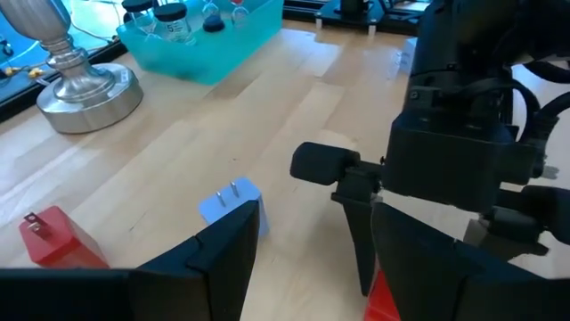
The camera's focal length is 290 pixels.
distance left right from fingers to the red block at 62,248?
17.5 centimeters left
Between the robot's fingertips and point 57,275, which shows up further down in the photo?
point 57,275
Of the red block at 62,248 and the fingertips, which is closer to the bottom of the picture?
the red block at 62,248
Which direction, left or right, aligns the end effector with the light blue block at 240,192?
left
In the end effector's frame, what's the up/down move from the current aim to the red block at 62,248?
7.4 centimeters down
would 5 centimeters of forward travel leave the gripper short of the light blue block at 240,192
yes
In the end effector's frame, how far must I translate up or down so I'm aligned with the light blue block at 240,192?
4.5 centimeters down
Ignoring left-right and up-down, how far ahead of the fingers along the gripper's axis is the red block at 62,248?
7.8 centimeters
